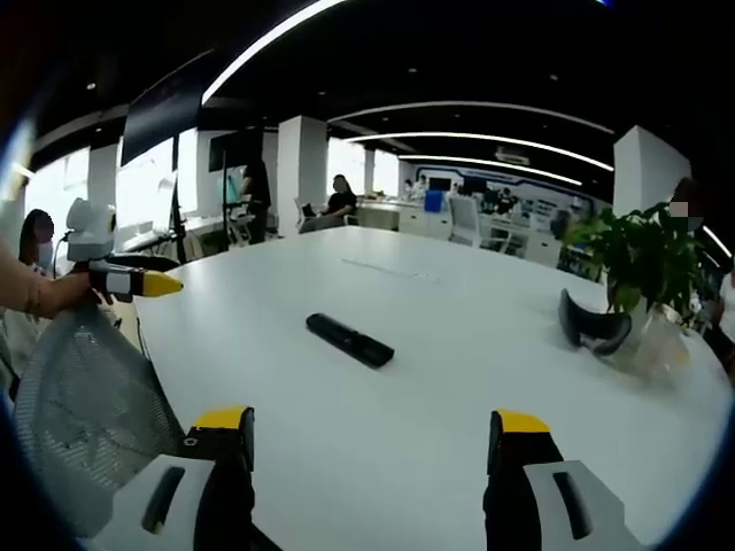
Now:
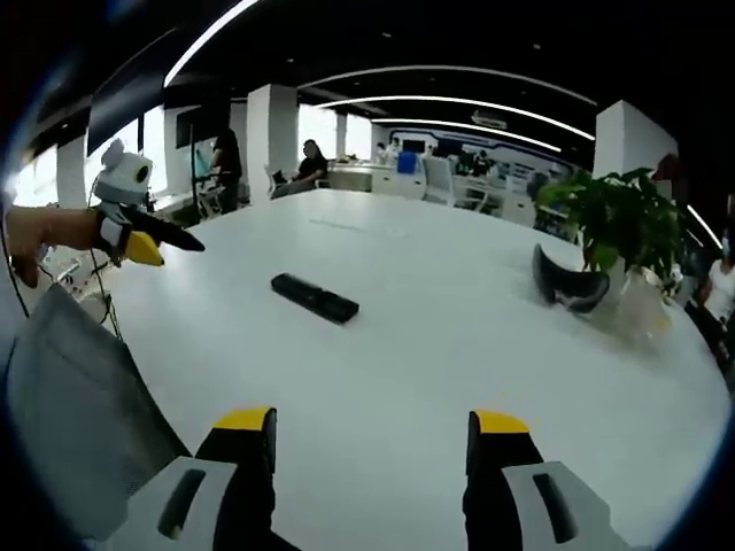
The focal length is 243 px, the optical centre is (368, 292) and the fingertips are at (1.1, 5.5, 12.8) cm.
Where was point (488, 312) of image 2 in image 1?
[517, 358]
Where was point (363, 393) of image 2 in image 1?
[397, 436]
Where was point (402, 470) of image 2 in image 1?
[431, 506]
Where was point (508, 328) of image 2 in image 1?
[535, 374]
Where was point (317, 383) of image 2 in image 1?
[352, 425]
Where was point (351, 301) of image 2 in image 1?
[387, 346]
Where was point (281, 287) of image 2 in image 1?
[317, 328]
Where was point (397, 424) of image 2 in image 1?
[429, 464]
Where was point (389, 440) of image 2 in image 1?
[420, 479]
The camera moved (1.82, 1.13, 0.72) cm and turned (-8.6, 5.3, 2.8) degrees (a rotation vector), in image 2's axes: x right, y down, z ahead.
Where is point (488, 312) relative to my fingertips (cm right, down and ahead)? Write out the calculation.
Match in image 1: (517, 358)
Lens distortion: too large to triangulate
Depth ≈ 32.3 cm
Right of the camera ≈ 17.5 cm
Down from the camera ≈ 2.9 cm
Offset = (right, down, depth) − fingertips = (17.5, 2.9, 32.3) − (1.1, 5.5, 12.8) = (16.4, -2.6, 19.5) cm
Would the fingertips close on that exact spot? no
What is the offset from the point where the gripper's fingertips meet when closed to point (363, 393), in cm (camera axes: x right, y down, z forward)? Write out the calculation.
Match in image 1: (397, 436)
Lens distortion: too large to triangulate
Depth ≈ 21.0 cm
Right of the camera ≈ -0.5 cm
Down from the camera ≈ 9.2 cm
Offset = (right, down, depth) − fingertips = (-0.5, 9.2, 21.0) − (1.1, 5.5, 12.8) = (-1.6, 3.7, 8.2) cm
Would the fingertips close on that exact spot? no
